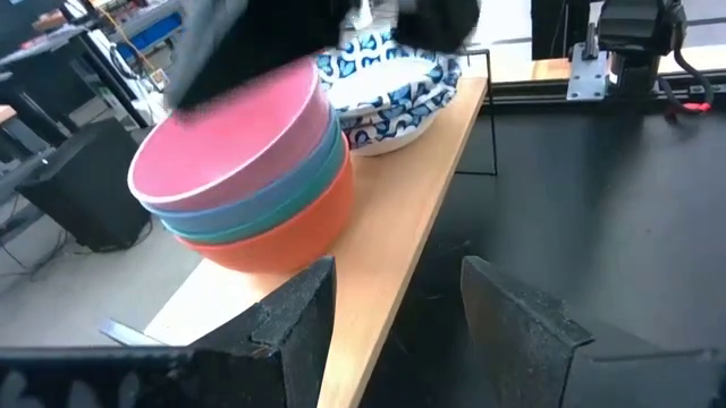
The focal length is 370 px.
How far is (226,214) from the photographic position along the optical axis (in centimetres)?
21.0

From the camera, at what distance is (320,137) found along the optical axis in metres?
0.23

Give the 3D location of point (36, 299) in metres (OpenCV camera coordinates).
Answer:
(-1.880, 0.527, 2.076)

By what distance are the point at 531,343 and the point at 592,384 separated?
0.61 inches

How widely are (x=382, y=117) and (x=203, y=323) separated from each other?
8.57 inches

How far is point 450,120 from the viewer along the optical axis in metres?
0.38

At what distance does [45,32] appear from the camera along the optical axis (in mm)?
2434

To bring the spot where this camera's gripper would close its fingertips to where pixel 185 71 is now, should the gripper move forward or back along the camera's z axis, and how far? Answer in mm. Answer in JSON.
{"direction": "forward", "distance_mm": 38}

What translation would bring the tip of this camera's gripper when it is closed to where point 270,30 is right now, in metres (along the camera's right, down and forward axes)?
(-0.050, -0.094, 0.044)

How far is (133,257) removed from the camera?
207.7cm

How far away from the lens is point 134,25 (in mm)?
3639

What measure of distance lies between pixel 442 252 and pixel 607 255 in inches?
6.88

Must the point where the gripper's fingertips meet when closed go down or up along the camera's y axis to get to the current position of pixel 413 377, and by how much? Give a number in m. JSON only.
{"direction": "down", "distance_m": 0.149}

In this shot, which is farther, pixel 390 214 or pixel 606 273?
pixel 606 273

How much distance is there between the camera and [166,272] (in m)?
1.90

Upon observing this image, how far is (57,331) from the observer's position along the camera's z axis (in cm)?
183.9

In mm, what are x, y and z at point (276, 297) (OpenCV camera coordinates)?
(-19, 19, 77)

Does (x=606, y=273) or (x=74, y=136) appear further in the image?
(x=74, y=136)

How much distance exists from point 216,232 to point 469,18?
17.5 cm

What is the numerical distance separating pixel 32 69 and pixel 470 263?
10.627ft

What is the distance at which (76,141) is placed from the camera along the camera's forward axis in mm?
1967

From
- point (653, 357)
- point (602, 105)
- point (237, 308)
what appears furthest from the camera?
point (602, 105)

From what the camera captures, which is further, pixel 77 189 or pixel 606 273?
pixel 77 189

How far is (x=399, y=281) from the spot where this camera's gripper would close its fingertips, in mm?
155

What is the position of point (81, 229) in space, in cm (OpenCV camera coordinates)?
(-157.0, 12.1, 200.3)

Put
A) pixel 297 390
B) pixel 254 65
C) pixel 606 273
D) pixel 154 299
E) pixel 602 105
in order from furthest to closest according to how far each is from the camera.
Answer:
1. pixel 154 299
2. pixel 602 105
3. pixel 606 273
4. pixel 254 65
5. pixel 297 390

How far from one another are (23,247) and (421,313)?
121.18 inches
